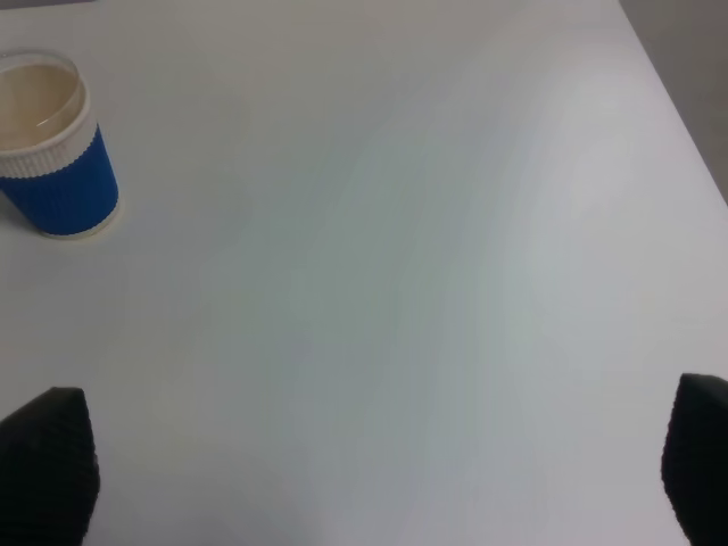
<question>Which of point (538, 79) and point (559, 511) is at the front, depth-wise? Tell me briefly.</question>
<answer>Point (559, 511), I think.</answer>
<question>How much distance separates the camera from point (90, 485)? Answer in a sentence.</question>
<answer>It's 11.7 cm away.</answer>
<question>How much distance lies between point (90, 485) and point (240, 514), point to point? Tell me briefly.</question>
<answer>roughly 23.4 cm</answer>
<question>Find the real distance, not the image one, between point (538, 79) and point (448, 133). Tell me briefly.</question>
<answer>9.4 cm</answer>
